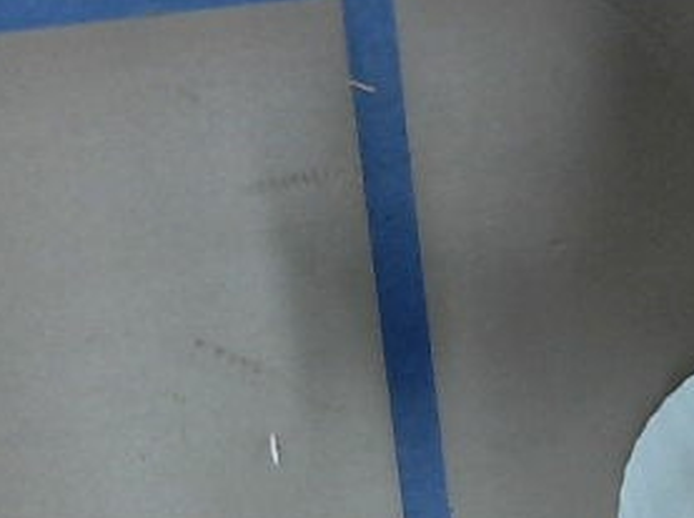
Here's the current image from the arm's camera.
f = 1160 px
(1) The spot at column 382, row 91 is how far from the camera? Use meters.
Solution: The depth is 0.231 m.
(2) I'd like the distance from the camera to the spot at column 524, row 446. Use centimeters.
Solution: Estimated at 23.9 cm.
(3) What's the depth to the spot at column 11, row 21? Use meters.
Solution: The spot at column 11, row 21 sits about 0.237 m away.
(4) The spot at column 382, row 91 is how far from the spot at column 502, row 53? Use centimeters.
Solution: approx 2.4 cm
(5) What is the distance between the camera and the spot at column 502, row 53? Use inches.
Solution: Its depth is about 9.0 in.
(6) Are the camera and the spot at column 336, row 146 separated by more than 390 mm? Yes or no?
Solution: No
